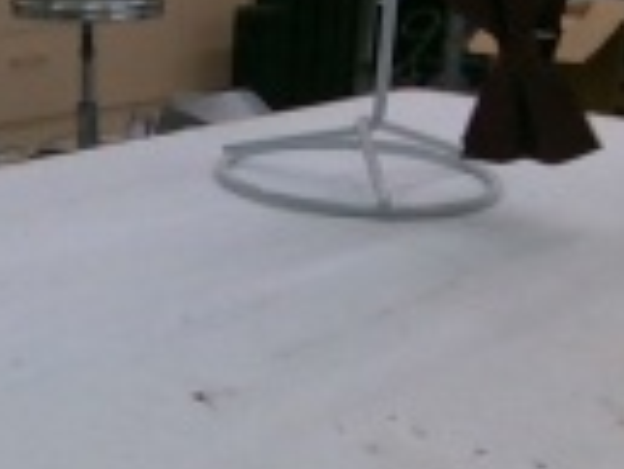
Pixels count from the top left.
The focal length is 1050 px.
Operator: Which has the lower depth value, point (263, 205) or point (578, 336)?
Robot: Point (578, 336)
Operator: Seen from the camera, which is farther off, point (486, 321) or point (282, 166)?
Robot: Point (282, 166)
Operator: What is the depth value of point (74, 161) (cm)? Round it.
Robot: About 55cm
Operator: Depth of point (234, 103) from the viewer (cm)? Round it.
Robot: About 258cm
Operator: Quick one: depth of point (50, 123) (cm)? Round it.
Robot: About 314cm
